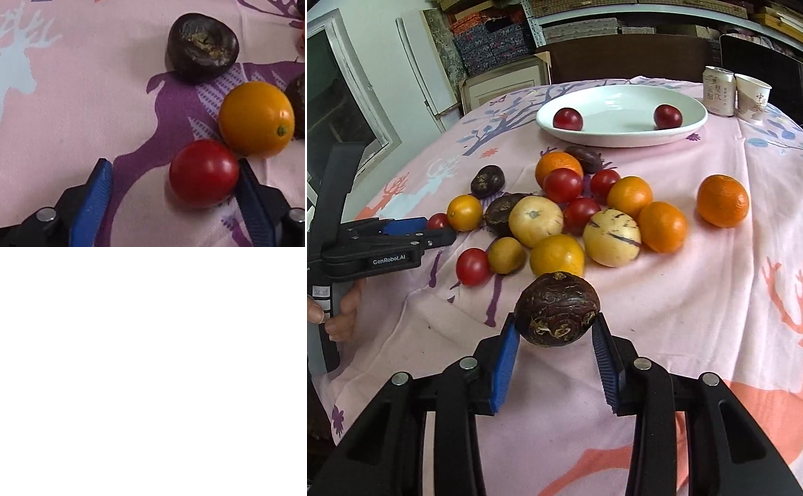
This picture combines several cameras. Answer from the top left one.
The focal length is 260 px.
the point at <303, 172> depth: 12 cm
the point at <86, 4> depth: 19 cm
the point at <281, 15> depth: 17 cm
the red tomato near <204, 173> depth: 10 cm
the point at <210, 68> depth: 14 cm
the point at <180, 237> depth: 11 cm
